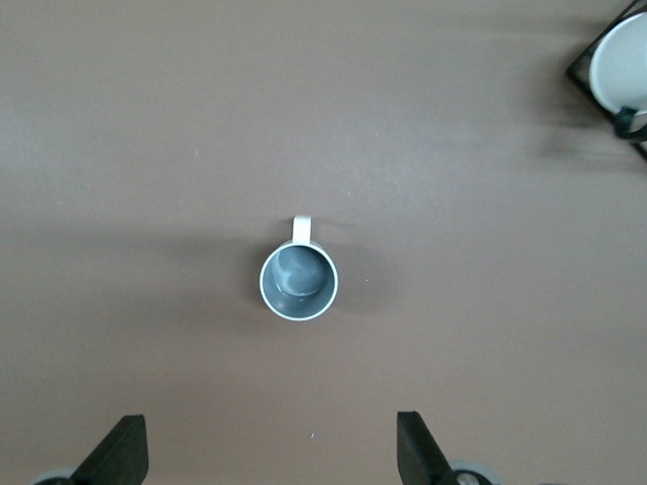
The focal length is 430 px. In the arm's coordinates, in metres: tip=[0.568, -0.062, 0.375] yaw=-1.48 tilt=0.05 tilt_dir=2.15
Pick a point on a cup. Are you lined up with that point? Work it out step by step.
Cup: at (300, 273)
Going straight down, the gripper lands at: (302, 272)
Gap right in the picture ~ -0.003 m
Gap up in the picture ~ -0.002 m
Picture right, in the arm's axes = (cos(yaw), sin(yaw)) = (cos(-1.48), sin(-1.48)) = (0.091, -0.996)
Picture up, in the arm's axes = (-sin(yaw), cos(yaw)) = (0.996, 0.091)
Move = gap right * picture right + gap up * picture up = -0.003 * (0.091, -0.996) + (-0.002) * (0.996, 0.091) = (-0.002, 0.003) m
New position = tip + move = (0.568, -0.062) + (-0.002, 0.003) = (0.566, -0.059) m
Length of the move = sqrt((-0.002)**2 + 0.003**2) = 0.004 m
Lined up (within 0.02 m)? 0.004 < 0.02, so yes
